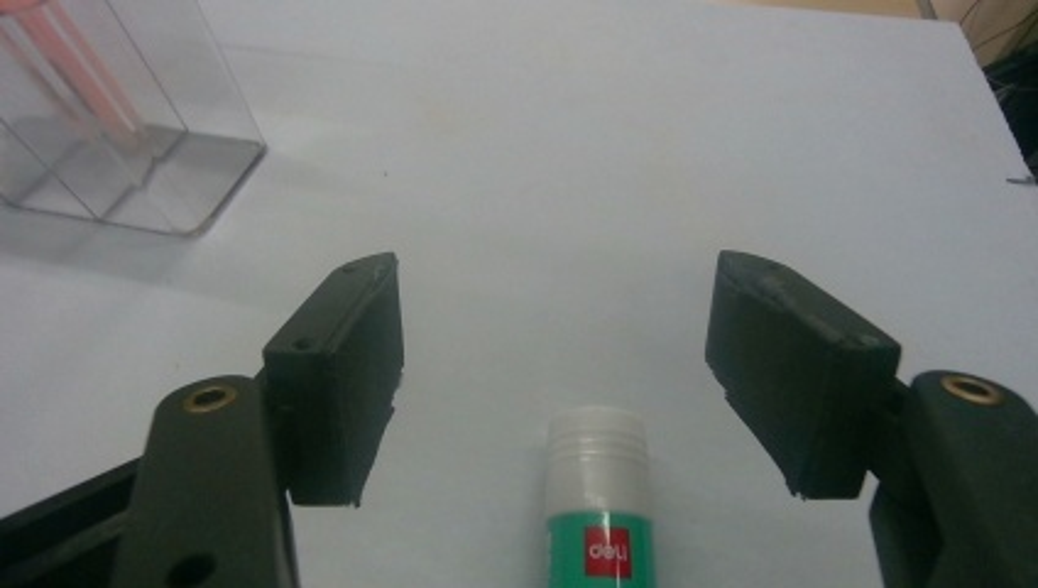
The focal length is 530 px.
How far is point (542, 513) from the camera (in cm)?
14.5
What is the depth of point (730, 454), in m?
0.154
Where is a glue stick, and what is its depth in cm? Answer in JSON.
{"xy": [596, 505], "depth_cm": 12.0}
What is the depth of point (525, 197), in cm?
21.6
